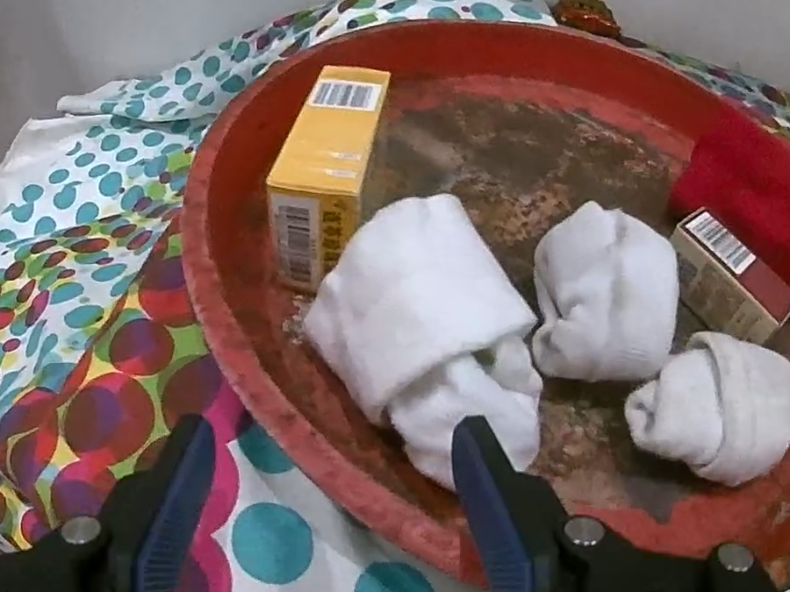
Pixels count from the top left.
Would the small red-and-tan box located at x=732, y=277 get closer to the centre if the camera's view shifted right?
Yes.
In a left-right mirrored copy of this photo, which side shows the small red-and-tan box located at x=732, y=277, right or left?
Left.
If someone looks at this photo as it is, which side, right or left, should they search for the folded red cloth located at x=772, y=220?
Right.
